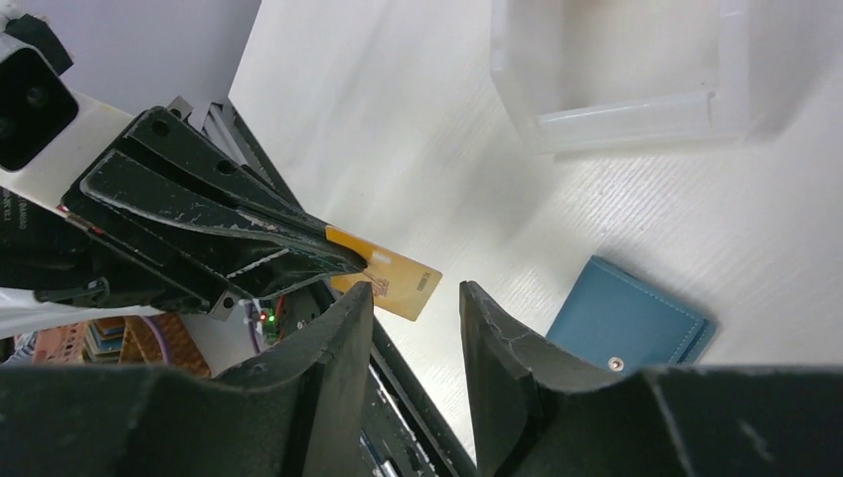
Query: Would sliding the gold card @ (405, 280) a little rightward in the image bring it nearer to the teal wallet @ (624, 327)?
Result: Yes
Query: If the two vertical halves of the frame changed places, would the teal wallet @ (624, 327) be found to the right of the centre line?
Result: No
